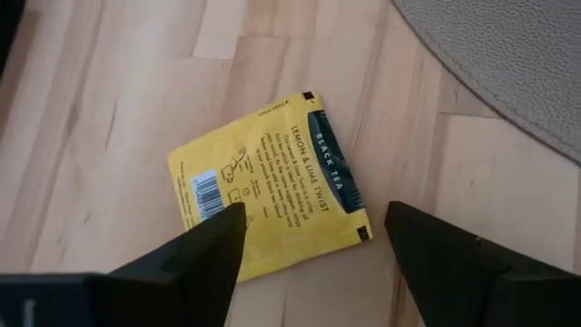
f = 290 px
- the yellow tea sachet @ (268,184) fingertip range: 2.4 centimetres.
